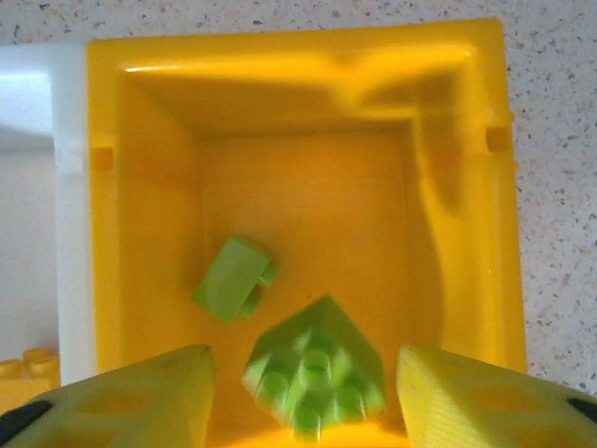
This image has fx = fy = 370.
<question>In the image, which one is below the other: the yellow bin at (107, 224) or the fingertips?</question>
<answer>In the image, the fingertips are below the yellow bin at (107, 224).</answer>
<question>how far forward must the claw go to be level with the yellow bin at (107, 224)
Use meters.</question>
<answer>Looks like 0.024 meters.</answer>
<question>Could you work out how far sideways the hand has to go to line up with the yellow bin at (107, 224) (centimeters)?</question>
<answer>5.6 centimeters left.</answer>
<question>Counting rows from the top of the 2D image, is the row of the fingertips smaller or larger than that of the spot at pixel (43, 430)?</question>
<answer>The row number is smaller for the fingertips.</answer>
